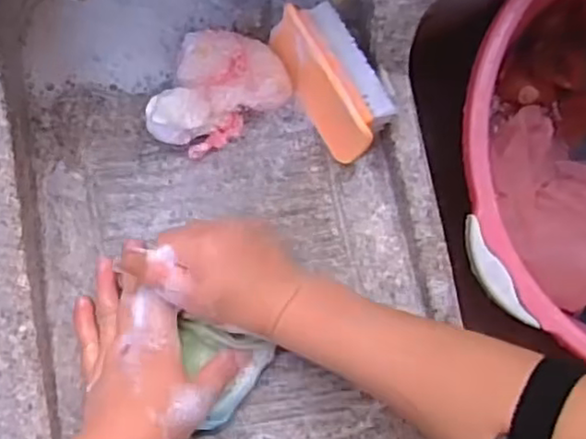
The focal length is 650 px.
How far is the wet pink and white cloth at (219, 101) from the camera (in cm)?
55.8
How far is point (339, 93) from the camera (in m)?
0.529
